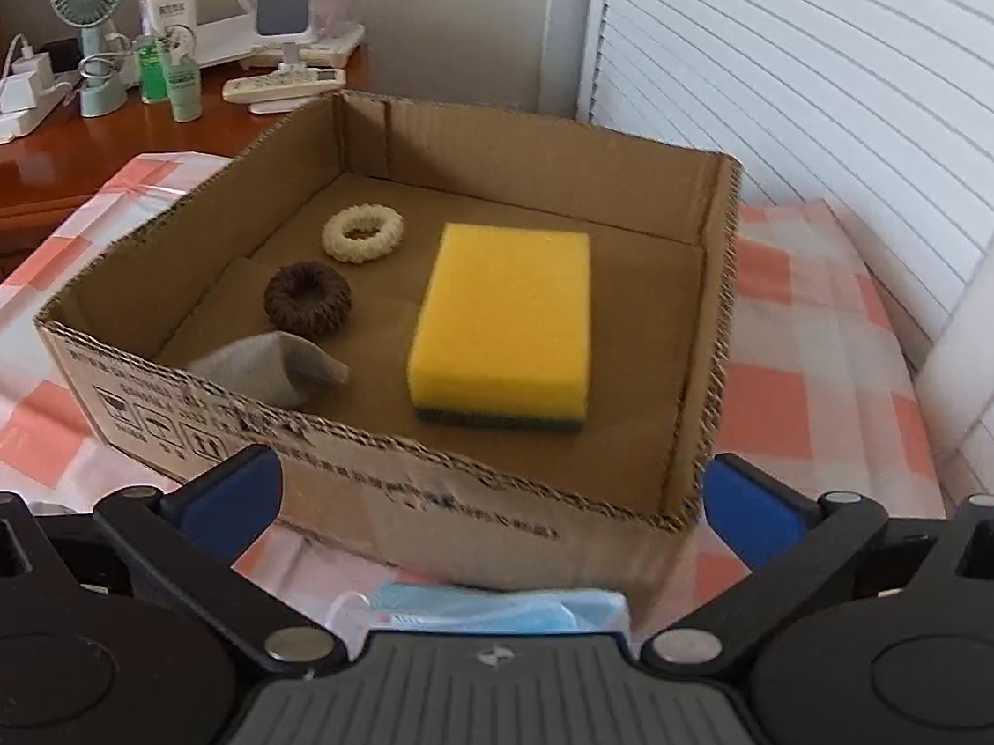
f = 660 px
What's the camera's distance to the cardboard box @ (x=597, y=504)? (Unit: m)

~0.169 m

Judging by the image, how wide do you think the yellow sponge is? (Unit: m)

~0.070 m

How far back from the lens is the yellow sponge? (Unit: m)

~0.255 m

